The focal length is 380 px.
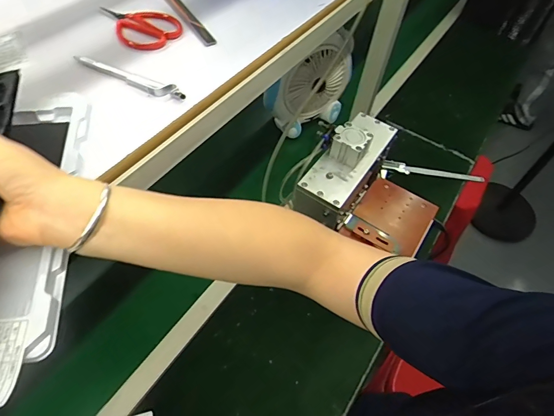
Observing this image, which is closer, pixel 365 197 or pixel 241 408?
pixel 241 408

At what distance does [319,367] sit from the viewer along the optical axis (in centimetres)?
68.6

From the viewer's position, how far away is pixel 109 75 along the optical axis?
453mm

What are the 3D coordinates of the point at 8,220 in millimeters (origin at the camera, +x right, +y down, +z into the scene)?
(-191, 9, 272)

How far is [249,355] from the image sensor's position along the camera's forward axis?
69.3 centimetres

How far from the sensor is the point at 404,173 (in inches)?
38.68

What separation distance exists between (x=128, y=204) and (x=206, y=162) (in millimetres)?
857

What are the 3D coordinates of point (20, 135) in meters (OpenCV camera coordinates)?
(-0.261, -0.073, 0.390)

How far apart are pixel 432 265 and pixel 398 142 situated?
2.539 feet

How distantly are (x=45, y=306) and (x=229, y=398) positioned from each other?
461 mm

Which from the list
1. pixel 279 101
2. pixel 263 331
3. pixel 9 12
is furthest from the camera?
pixel 279 101

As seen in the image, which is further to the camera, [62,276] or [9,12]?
[9,12]

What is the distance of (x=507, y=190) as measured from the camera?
1.89 metres

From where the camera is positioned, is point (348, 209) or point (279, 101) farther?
point (279, 101)

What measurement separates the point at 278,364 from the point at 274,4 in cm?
61.6

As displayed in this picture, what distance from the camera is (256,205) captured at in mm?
345

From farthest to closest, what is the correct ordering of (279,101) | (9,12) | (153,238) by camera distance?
(279,101), (9,12), (153,238)

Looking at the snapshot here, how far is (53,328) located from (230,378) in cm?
45.0

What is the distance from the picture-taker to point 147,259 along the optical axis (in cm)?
30.2

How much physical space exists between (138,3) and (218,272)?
44.6 cm

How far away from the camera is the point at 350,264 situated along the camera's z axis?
1.131 ft

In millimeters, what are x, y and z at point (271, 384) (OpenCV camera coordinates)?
(-10, 310, 674)

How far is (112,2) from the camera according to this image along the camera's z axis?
555 millimetres
